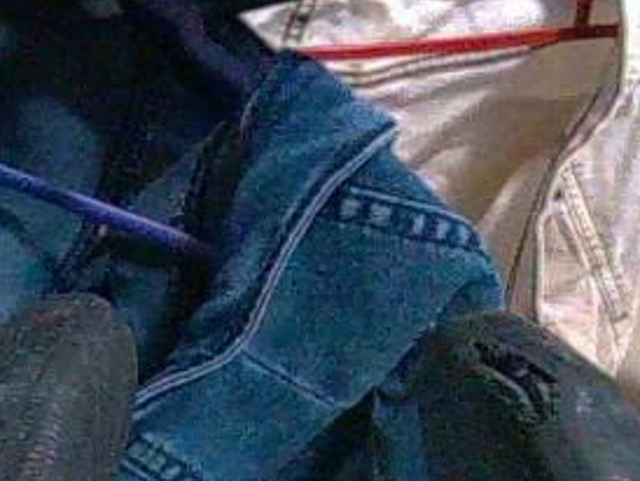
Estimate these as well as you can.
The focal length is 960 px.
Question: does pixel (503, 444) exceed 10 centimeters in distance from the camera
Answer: No

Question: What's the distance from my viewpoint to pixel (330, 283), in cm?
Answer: Close to 26.9 centimeters.

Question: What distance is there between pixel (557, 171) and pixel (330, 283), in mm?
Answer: Straight line: 253 millimeters.

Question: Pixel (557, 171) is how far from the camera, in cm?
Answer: Estimated at 49.1 centimeters.

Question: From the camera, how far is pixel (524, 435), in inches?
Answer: Looks like 3.0 inches.

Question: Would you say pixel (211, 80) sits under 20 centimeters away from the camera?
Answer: No

